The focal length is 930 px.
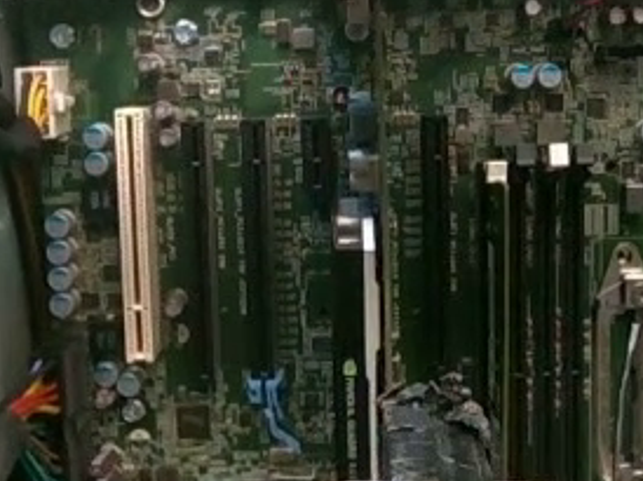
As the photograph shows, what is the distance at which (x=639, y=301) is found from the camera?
1.062 ft

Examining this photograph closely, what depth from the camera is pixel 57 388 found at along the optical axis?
0.314m

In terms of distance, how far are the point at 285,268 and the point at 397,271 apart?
1.56 inches

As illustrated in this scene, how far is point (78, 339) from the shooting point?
0.327m

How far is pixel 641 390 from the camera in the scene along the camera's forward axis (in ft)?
1.091

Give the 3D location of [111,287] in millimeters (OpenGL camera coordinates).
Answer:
(-73, -16, -332)

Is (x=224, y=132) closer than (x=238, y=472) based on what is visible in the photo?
Yes

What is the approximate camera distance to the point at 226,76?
31.7cm

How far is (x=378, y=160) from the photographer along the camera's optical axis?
0.851 feet

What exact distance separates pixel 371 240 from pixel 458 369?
0.311 feet

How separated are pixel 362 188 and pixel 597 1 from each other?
0.111 metres

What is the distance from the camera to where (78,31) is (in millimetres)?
315

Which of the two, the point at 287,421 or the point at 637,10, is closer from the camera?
the point at 637,10

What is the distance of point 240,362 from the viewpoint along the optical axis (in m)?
0.335

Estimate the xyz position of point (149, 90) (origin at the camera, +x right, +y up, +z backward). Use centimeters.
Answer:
(-5.9, 5.2, -31.8)

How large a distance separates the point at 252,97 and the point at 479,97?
79mm

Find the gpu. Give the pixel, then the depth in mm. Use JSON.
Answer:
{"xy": [360, 334], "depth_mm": 259}
